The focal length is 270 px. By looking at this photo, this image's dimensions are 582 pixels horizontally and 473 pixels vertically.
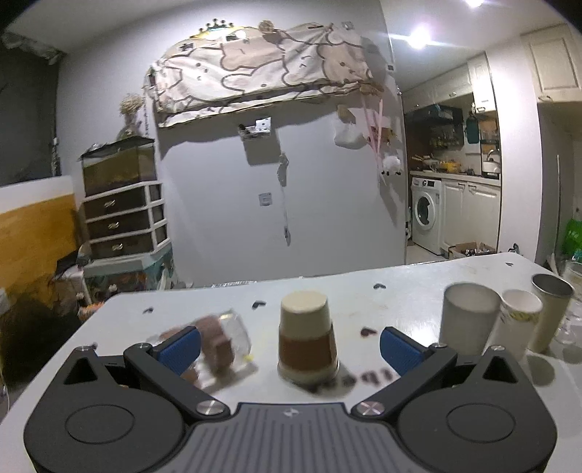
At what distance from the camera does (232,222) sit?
118.6 centimetres

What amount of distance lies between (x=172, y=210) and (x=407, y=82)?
9.207 feet

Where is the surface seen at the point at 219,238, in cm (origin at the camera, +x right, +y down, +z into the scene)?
(-32.1, -12.2, 120.5)

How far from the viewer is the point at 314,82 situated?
0.955 meters

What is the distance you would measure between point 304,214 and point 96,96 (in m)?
1.252

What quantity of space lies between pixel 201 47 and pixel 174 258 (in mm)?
1023

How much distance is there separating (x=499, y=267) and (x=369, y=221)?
2.324ft

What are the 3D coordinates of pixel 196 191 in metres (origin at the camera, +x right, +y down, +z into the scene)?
(-0.414, -0.329, 1.129)

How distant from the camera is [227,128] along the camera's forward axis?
1.042 meters

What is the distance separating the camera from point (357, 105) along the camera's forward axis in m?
1.024

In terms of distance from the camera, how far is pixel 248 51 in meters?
0.902

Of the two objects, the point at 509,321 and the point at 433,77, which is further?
the point at 433,77

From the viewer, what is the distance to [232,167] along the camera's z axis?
110.6 cm

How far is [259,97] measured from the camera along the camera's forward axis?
0.971 meters

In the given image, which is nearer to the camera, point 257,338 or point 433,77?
point 257,338

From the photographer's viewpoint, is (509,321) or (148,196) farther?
(148,196)

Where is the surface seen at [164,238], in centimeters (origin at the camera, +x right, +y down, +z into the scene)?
(-56.1, -12.3, 111.7)

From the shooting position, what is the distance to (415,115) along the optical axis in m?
2.605

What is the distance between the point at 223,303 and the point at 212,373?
0.708ft

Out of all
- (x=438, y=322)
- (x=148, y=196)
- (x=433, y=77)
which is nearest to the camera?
(x=438, y=322)

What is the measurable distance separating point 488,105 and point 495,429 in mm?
2382

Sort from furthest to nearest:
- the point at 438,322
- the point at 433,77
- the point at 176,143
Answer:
the point at 433,77
the point at 176,143
the point at 438,322

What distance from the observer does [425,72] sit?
1903mm
